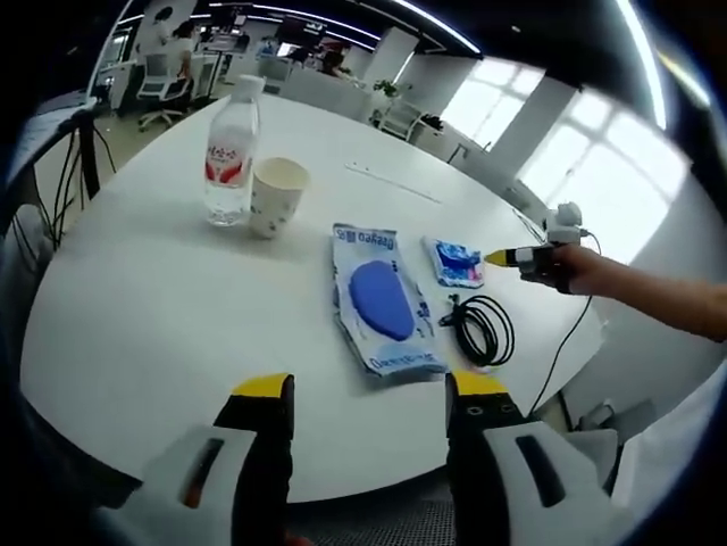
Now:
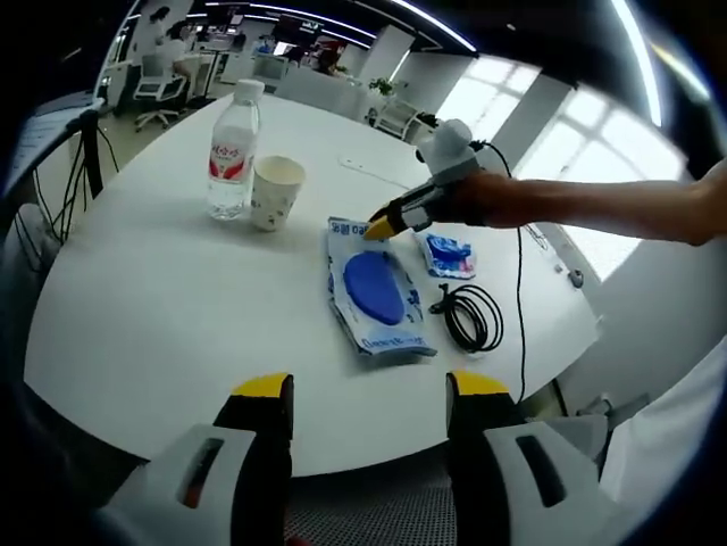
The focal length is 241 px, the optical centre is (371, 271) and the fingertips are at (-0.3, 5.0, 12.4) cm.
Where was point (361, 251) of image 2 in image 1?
[369, 261]
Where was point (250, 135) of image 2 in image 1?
[249, 136]
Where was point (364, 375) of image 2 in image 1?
[371, 395]
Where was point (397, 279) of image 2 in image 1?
[406, 290]
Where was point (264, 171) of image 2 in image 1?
[264, 174]
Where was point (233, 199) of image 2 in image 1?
[231, 204]
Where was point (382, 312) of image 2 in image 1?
[391, 327]
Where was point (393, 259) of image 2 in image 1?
[402, 269]
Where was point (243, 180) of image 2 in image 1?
[242, 184]
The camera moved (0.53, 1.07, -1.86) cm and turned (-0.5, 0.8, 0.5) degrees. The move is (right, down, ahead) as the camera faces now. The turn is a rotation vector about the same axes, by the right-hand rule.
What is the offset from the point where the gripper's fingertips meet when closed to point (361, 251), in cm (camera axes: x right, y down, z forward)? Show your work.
Same point in image 1: (369, 261)
Lens distortion: small
With the camera's turn undone = (369, 261) rotated by (0.5, -0.8, -0.5) degrees = (366, 259)
Parallax in y = 259 - 251 = 8 px, too small to triangulate
Depth by eye ≈ 33.5 cm
Right of the camera = (x - centre x) · depth / focal length = (361 - 371) · 33.5 / 241 = -1.4 cm
Down from the camera = (y - centre y) · depth / focal length = (251 - 271) · 33.5 / 241 = -2.8 cm
Offset = (right, down, depth) - fingertips = (-1.4, -2.8, 33.5) - (-0.3, 5.0, 12.4) = (-1.1, -7.8, 21.1) cm
Between the fingers? no
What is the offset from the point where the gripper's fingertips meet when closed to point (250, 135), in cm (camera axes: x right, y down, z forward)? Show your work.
Same point in image 1: (249, 136)
Lens distortion: too large to triangulate
Depth by eye ≈ 20.1 cm
Right of the camera ≈ -12.7 cm
Down from the camera ≈ -14.3 cm
Offset = (right, down, depth) - fingertips = (-12.7, -14.3, 20.1) - (-0.3, 5.0, 12.4) = (-12.4, -19.3, 7.7) cm
Between the fingers? no
